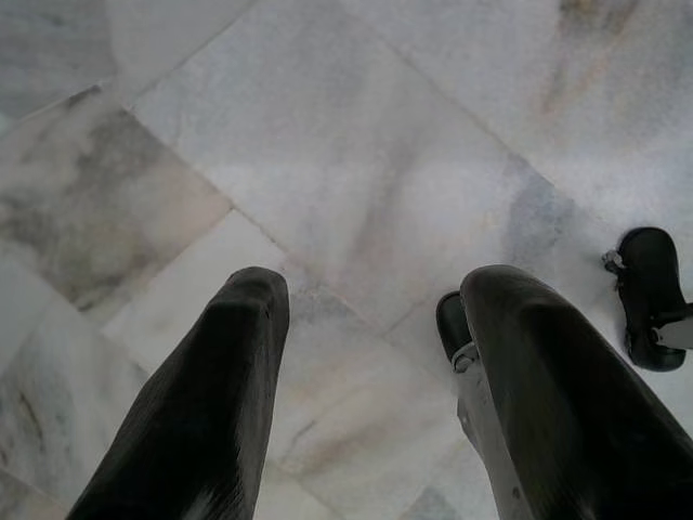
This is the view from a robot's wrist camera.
A string stretched from point (127,335) to the marble floor located at (357,163) would measure 460 mm.
A string stretched from point (75,446) to point (392,437) would measure 542 mm.
A string stretched from point (274,159) to point (484,72) would measure 323 mm.
